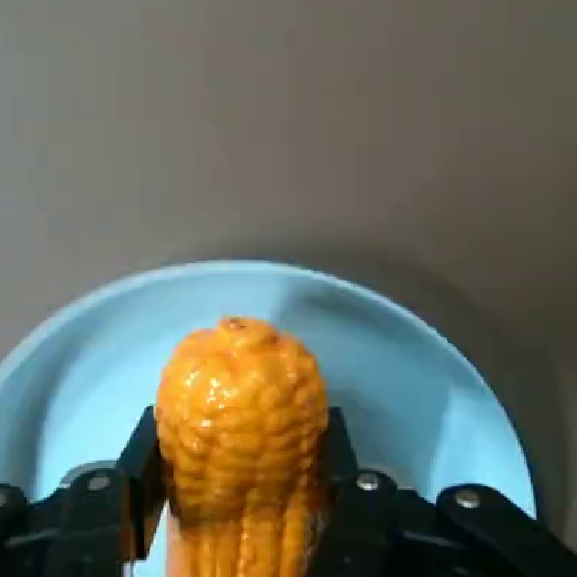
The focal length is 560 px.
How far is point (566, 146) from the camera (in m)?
0.17
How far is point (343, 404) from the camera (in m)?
0.18
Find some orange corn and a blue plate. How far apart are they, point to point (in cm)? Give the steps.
Orange corn: at (242, 416), depth: about 12.7 cm
Blue plate: at (57, 409), depth: about 18.8 cm
Offset in the image plane: about 6.9 cm
Depth offset = 18.8 - 12.7 = 6.1 cm
Total distance = sqrt(offset in the image plane^2 + depth offset^2) = sqrt(6.9^2 + 6.1^2) = 9.2 cm
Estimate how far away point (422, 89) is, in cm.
16.8
